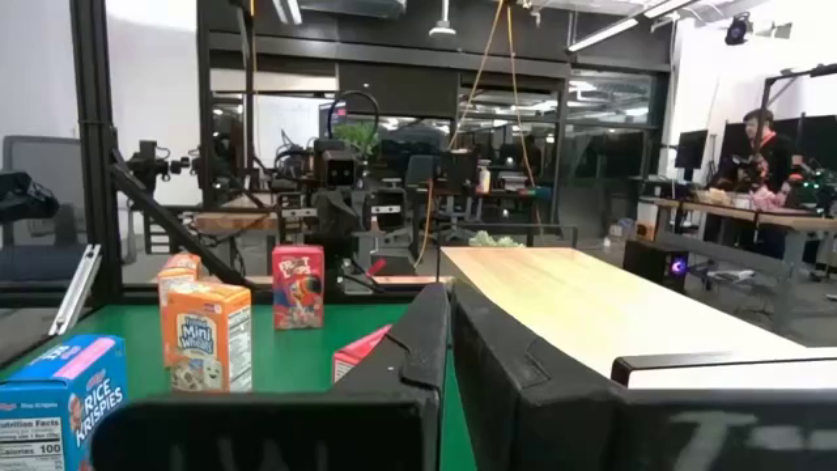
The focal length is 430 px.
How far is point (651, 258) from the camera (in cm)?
340.8
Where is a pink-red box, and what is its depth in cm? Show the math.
Position in the image: (297, 259)
Edge pixels: (298, 245), (298, 327)
Apparent span = 327 - 245 = 82 px
Actual span ≈ 12.7 cm
Distance = focal length × actual span / apparent span = 430 × 12.7 / 82 = 66.6 cm
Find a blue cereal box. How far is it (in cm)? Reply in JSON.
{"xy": [62, 393], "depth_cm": 25.9}
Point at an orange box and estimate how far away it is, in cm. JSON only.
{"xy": [181, 268], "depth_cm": 51.2}
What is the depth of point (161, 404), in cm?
3.4
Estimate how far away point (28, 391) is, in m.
0.26
